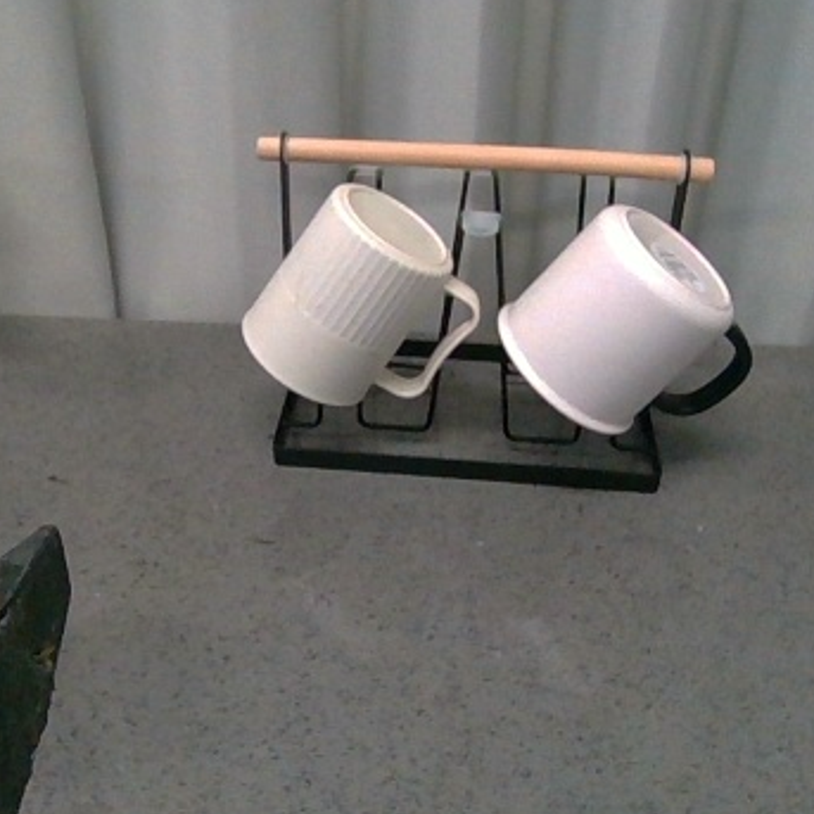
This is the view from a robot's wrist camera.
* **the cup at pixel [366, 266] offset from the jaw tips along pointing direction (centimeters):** 35.1
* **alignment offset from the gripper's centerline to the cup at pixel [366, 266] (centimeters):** 0.6 to the left and 13.6 down
